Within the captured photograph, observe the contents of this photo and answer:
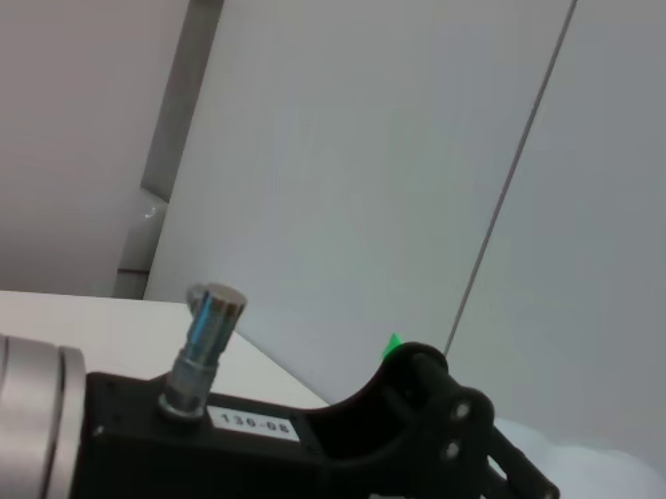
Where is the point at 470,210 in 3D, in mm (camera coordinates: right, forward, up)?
(98, 575, 28)

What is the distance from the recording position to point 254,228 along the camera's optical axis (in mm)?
772

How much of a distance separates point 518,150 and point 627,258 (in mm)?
109

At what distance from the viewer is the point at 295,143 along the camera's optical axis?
2.416ft

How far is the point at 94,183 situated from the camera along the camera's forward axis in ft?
2.723

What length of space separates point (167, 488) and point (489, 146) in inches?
17.85

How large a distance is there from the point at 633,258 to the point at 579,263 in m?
0.035

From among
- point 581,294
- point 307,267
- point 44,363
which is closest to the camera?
point 44,363

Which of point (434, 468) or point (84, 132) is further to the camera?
point (84, 132)

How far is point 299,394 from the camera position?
66.9cm

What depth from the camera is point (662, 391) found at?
18.27 inches

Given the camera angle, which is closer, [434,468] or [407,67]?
[434,468]

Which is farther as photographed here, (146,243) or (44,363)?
(146,243)

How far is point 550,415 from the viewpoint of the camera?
516 millimetres

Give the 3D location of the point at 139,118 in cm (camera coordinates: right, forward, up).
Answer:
(-20.1, 84.4, 13.7)

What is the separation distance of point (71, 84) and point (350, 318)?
357 millimetres

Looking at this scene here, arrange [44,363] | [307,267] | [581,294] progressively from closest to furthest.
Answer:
[44,363]
[581,294]
[307,267]

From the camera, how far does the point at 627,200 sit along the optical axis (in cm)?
48.8

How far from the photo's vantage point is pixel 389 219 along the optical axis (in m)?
0.636

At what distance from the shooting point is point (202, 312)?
0.514 feet

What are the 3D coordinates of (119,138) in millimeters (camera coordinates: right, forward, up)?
(-220, 834, 115)

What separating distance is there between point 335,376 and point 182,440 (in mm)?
519

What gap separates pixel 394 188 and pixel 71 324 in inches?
11.01
